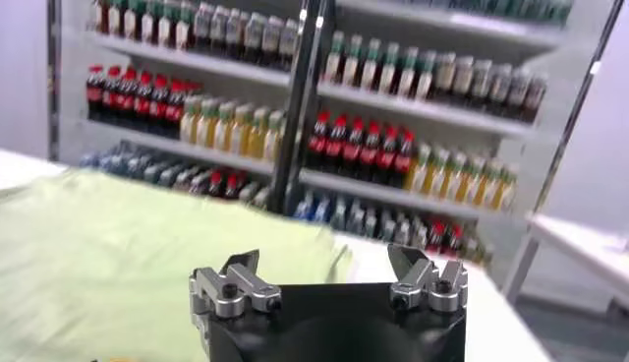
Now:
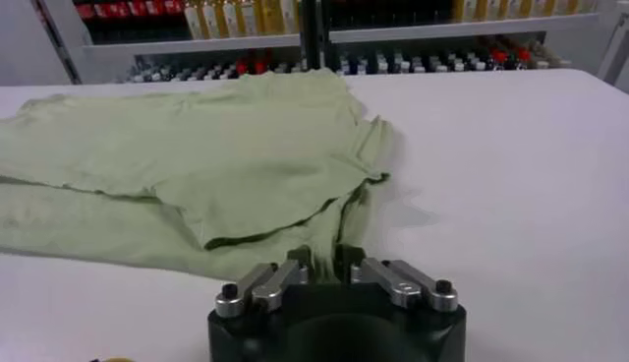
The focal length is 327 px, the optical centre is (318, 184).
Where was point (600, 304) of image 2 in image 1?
out of view
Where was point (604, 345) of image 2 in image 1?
out of view
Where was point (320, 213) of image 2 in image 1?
hidden
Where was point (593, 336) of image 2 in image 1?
out of view
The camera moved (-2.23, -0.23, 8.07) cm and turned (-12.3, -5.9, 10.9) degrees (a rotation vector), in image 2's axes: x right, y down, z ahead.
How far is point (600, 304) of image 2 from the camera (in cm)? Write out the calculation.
In image 1: out of view, so can't triangulate
Depth ≈ 19.9 cm
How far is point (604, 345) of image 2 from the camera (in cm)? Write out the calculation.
In image 1: out of view, so can't triangulate
Depth ≈ 18.0 cm
